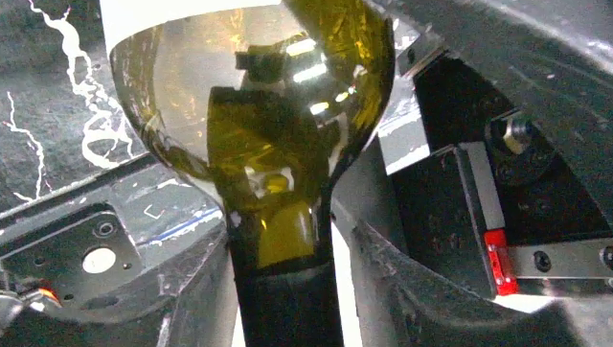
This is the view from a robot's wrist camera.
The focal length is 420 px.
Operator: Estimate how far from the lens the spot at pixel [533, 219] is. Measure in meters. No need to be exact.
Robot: Approx. 0.13 meters
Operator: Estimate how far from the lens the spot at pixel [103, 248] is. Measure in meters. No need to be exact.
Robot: Approx. 0.28 meters
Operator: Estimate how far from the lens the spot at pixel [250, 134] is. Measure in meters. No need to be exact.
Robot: Approx. 0.10 meters
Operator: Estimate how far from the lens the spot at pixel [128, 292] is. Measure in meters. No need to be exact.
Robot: Approx. 0.08 meters
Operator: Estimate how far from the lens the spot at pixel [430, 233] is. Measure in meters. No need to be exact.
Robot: Approx. 0.15 meters
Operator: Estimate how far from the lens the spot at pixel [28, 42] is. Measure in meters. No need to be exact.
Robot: Approx. 0.19 meters
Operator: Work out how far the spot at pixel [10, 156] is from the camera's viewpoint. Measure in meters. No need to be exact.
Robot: Approx. 0.21 meters
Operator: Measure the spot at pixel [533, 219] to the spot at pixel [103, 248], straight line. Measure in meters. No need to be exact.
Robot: Approx. 0.26 meters
